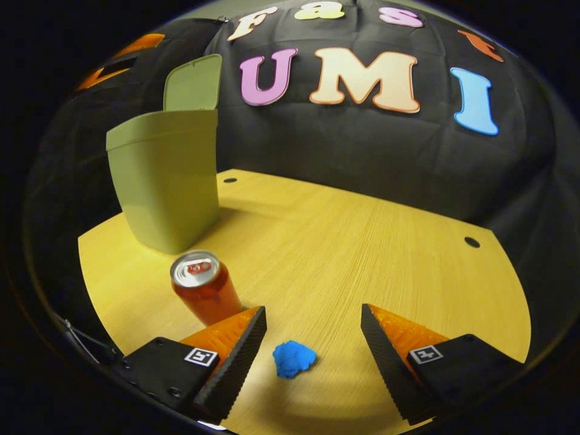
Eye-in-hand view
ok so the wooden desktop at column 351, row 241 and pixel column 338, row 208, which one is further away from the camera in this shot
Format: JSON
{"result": "pixel column 338, row 208"}
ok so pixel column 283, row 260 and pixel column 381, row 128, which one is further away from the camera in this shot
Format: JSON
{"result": "pixel column 381, row 128"}
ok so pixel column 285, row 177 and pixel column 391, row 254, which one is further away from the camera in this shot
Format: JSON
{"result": "pixel column 285, row 177"}
